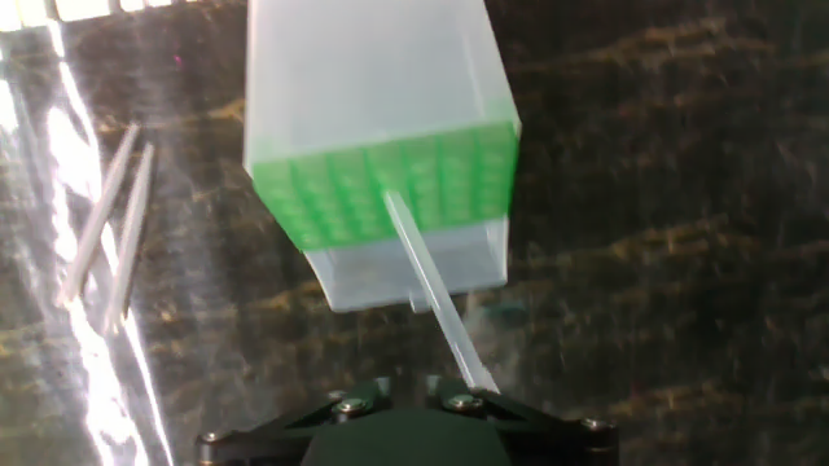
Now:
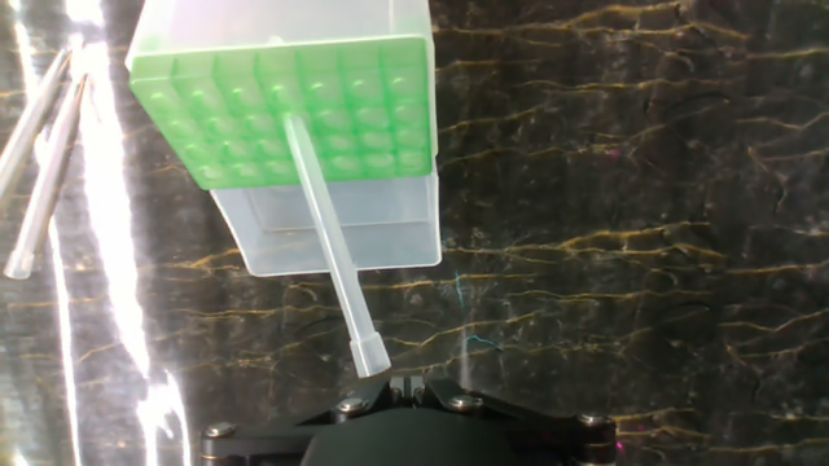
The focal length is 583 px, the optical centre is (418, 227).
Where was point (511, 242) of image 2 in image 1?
[564, 251]
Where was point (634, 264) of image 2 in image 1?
[679, 258]
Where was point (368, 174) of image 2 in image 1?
[450, 224]
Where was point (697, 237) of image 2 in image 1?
[735, 228]
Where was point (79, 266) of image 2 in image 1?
[165, 315]
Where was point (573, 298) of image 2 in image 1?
[625, 294]
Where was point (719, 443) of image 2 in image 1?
[763, 402]
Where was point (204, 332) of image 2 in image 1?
[287, 361]
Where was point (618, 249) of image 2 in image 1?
[664, 246]
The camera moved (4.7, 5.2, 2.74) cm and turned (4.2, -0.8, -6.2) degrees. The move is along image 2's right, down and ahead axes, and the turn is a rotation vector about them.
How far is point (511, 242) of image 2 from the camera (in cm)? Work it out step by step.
In image 1: (564, 251)
Lens distortion: small
Without the rotation = (564, 251) rotated by (-4.2, 0.8, 6.2) degrees = (568, 310)
Disparity in y = 310 - 242 = 68 px
Pixels from centre = 310 - 227 = 83 px
Depth = (focal length * move down - pixels from centre * move ahead) / disparity = (583 * 5.2 - 83 * 2.74) / 68 = (3031.6 - 227.42) / 68 = 2804.18 / 68 = 41.2 cm
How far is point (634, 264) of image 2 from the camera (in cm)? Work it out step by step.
In image 1: (679, 258)
Lens distortion: small
Without the rotation = (679, 258) rotated by (-4.2, 0.8, 6.2) degrees = (684, 330)
Disparity in y = 330 - 264 = 66 px
Pixels from centre = 330 - 227 = 103 px
Depth = (focal length * move down - pixels from centre * move ahead) / disparity = (583 * 5.2 - 103 * 2.74) / 66 = (3031.6 - 282.22) / 66 = 2749.38 / 66 = 41.7 cm
